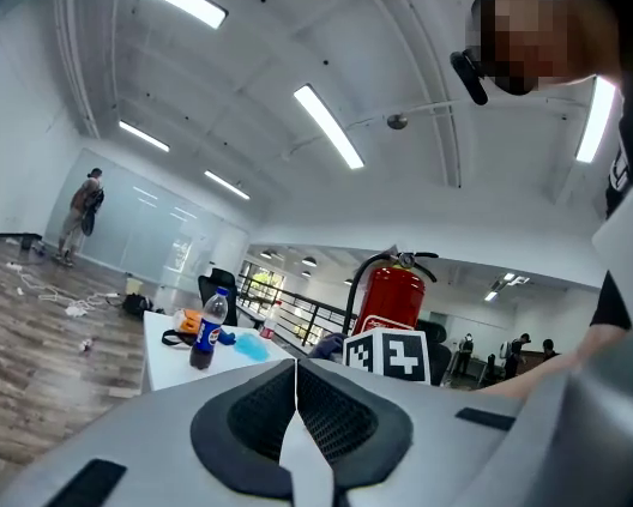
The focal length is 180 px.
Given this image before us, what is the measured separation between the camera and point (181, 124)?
9.840ft

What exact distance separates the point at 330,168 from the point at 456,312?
4.615m

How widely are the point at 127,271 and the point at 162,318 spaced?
175.51 inches

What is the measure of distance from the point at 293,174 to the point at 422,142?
9.221ft

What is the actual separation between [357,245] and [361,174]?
4.756 feet

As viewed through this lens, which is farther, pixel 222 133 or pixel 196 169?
pixel 196 169

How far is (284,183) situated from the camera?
459.8 centimetres

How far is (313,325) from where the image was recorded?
3.399 m

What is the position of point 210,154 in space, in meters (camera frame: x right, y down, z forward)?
(-2.599, -2.597, 3.866)

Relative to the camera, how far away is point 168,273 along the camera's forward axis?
3.744 meters

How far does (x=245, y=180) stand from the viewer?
4.702 m

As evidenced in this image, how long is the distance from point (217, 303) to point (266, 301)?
455.1 centimetres

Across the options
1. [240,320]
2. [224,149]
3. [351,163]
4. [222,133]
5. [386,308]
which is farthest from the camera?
[240,320]

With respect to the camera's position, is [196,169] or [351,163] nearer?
[351,163]

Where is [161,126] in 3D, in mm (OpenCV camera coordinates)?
(-3486, -3121, 2905)

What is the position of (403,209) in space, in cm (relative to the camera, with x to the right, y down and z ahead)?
(151.1, -78.2, 303.2)

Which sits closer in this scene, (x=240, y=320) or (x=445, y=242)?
(x=445, y=242)

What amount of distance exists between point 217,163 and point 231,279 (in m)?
4.016

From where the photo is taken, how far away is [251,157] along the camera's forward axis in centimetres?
392.0

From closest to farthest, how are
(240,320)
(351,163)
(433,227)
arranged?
(351,163), (433,227), (240,320)

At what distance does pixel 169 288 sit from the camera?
3.752 m

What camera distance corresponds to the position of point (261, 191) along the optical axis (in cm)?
504.1

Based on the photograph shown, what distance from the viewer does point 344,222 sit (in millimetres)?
3683
